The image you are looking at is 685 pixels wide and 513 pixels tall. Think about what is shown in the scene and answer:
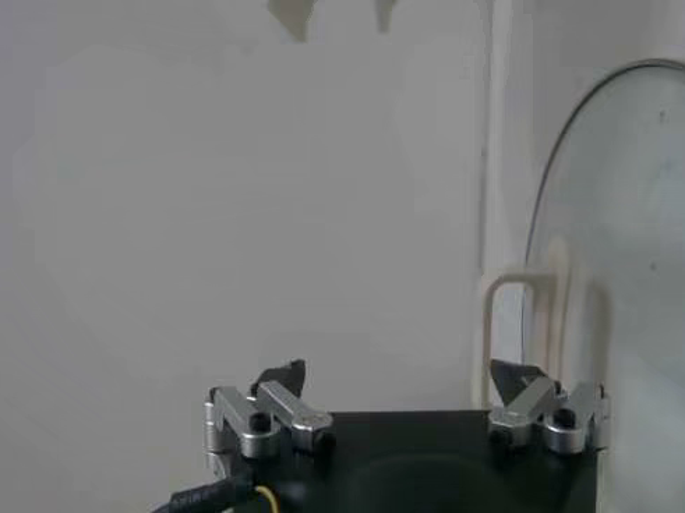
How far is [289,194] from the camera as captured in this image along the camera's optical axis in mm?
635

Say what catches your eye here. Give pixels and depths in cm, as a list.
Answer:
- lid (677,280): 18.4 cm

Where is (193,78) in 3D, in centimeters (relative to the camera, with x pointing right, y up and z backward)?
(-19.9, 23.8, -62.8)

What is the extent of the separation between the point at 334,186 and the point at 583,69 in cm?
38.1

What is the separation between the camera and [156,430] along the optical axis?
27.86 inches

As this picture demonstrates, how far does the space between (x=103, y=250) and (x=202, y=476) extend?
36.9 centimetres

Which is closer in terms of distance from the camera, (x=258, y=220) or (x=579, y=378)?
(x=579, y=378)

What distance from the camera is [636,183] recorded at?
216 mm

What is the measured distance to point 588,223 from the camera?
0.265 metres

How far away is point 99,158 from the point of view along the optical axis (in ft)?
2.163

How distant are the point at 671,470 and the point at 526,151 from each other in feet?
0.954

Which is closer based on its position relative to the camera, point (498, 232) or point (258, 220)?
point (498, 232)

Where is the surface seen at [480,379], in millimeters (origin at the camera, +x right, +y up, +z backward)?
(182, -162, -590)

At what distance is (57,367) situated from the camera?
71.1 cm

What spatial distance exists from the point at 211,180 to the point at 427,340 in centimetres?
37.4

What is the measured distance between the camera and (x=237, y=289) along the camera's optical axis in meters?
0.662

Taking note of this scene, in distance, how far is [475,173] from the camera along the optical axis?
598 millimetres

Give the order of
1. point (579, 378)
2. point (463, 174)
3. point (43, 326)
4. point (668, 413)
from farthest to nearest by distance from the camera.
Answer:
1. point (43, 326)
2. point (463, 174)
3. point (579, 378)
4. point (668, 413)
